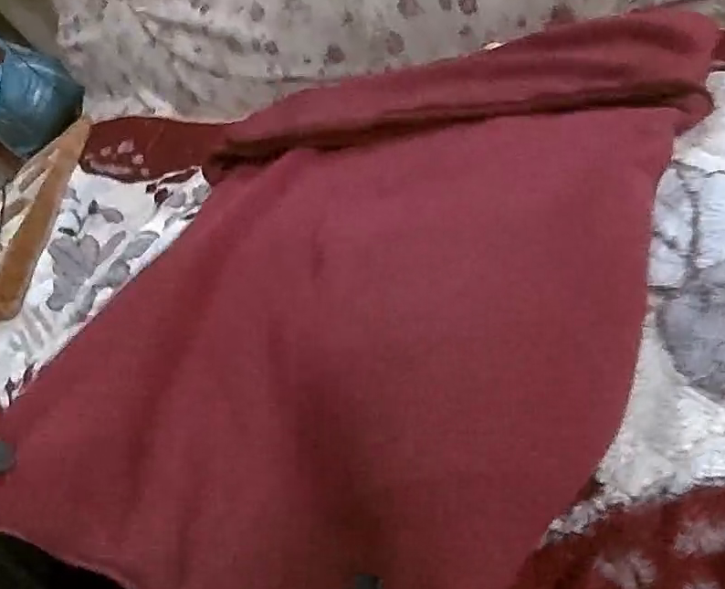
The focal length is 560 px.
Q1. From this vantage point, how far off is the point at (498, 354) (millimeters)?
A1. 185 millimeters

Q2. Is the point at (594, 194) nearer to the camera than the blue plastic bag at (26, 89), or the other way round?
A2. The point at (594, 194)

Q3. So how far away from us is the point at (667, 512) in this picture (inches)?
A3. 5.7 inches

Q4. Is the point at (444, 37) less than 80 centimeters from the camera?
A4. Yes

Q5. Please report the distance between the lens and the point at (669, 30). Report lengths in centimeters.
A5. 30.9 centimeters

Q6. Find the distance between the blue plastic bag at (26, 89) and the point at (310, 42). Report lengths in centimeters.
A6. 79.8 centimeters

